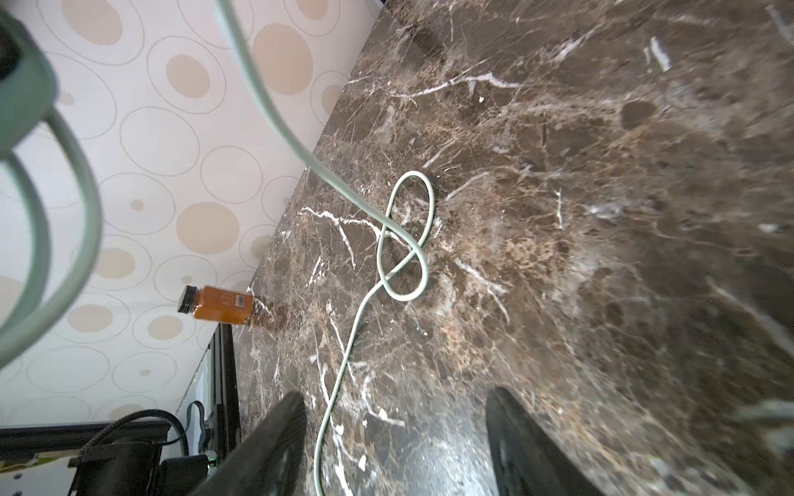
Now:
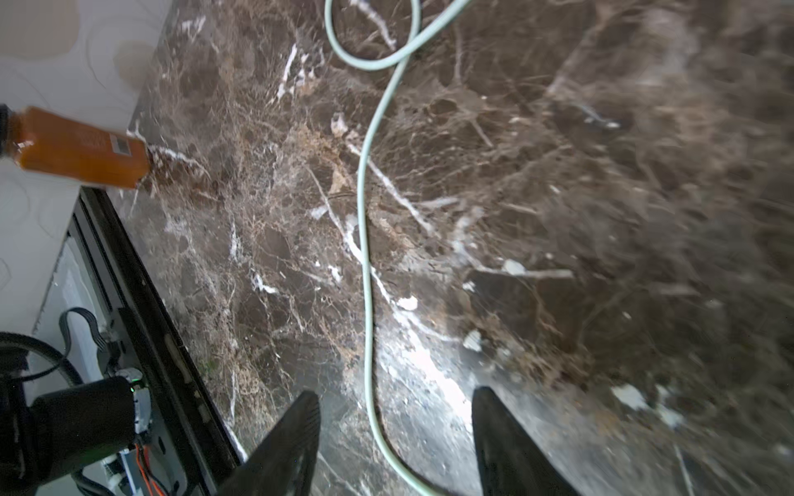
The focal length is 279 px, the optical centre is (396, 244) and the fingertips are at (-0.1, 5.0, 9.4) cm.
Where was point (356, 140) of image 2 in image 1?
[333, 317]
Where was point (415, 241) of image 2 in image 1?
[347, 387]
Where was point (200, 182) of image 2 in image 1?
[270, 326]
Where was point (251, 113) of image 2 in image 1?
[297, 290]
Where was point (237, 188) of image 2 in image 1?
[284, 334]
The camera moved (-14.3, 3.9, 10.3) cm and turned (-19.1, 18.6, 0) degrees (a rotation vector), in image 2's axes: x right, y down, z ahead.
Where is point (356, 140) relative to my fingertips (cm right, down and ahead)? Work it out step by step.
Same point in image 1: (333, 317)
Lens distortion: small
Without the rotation = (333, 317) rotated by (19.1, -18.6, 0) degrees = (230, 225)
Shift in x = 230 − 356 = -126 px
Pixels from centre = 230 − 396 = -166 px
Depth = (focal length × move right − pixels from centre × move ahead) ÷ shift = (279 × (-14.3) − (-166) × 10.3) ÷ (-126) = (-3989.7 − (-1709.8)) ÷ (-126) = -2279.9 ÷ (-126) = 18.1 cm
Right of the camera ≈ -2.6 cm
Down from the camera ≈ -6.3 cm
Offset = (right, down, depth) − fingertips = (-2.6, -6.3, 18.1) − (-0.1, 5.0, 9.4) = (-2.5, -11.3, 8.7) cm
Would the fingertips close on that exact spot? no
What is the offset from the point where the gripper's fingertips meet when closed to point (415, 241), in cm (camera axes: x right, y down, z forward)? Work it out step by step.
Same point in image 1: (347, 387)
Lens distortion: small
Without the rotation = (347, 387) rotated by (19.1, -18.6, 0) degrees = (255, 292)
Shift in x = 255 − 415 = -160 px
Pixels from centre = 255 − 396 = -141 px
Depth = (focal length × move right − pixels from centre × move ahead) ÷ shift = (279 × (-14.3) − (-141) × 10.3) ÷ (-160) = (-3989.7 − (-1452.3)) ÷ (-160) = -2537.4 ÷ (-160) = 15.9 cm
Right of the camera = (x − centre x) × depth ÷ focal length = (415 − 396) × 15.9 ÷ 279 = 1.1 cm
Down from the camera = (y − centre y) × depth ÷ focal length = (241 − 244) × 15.9 ÷ 279 = -0.2 cm
Offset = (right, down, depth) − fingertips = (1.1, -0.2, 15.9) − (-0.1, 5.0, 9.4) = (1.2, -5.2, 6.5) cm
Would the fingertips close on that exact spot? no
